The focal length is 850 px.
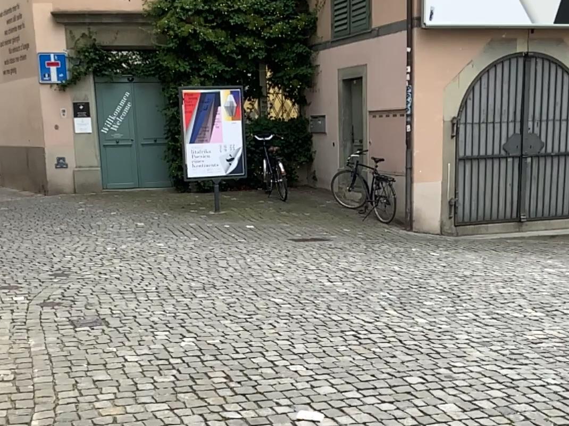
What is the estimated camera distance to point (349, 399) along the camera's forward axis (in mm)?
4528

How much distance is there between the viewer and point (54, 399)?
14.3 feet

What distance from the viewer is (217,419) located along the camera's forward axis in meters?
4.15

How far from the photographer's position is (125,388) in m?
4.60

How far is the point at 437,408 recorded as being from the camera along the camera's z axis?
4454mm
